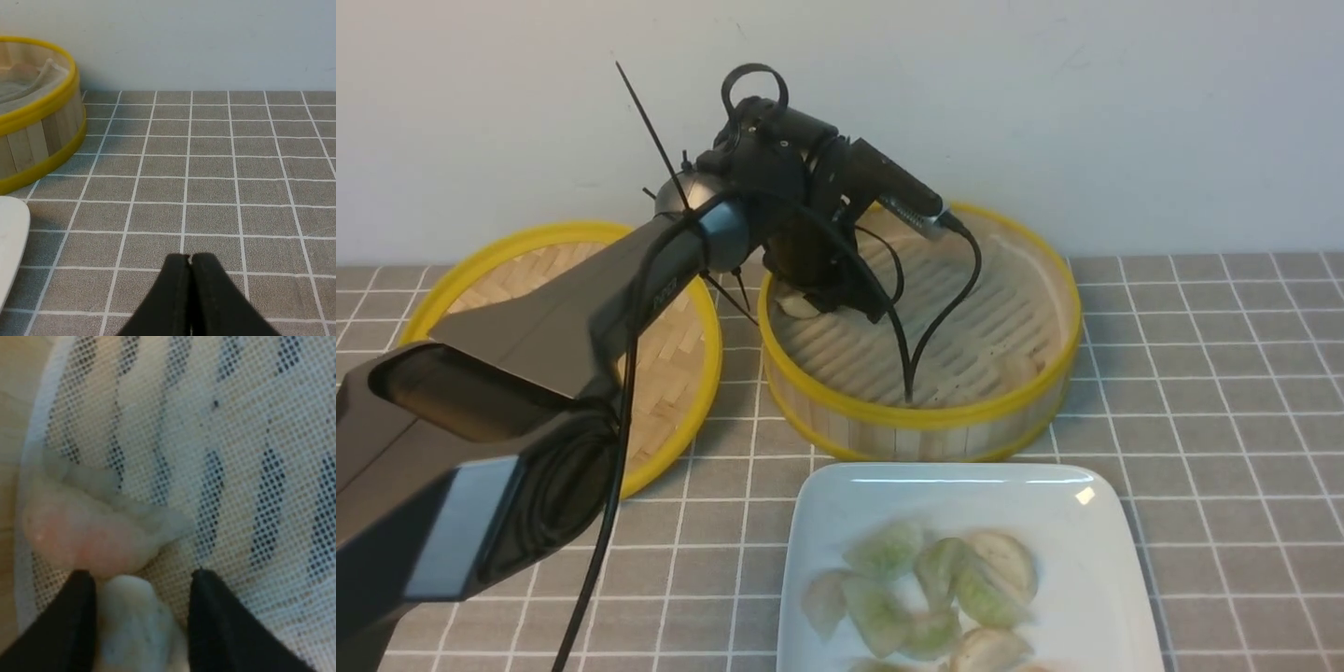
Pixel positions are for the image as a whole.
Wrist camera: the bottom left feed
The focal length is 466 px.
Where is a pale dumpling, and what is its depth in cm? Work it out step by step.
Location: (132, 631)
Edge pixels: (98, 623), (178, 623)
Span in pixels = 178 − 98 = 80 px
Real span ≈ 1.9 cm
Distance from the camera = focal length × real span / span in pixels = 466 × 1.9 / 80 = 11.1 cm
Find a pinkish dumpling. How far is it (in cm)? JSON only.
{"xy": [85, 533], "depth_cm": 11.4}
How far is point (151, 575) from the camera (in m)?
0.117
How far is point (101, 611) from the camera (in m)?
0.106
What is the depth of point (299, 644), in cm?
11.2
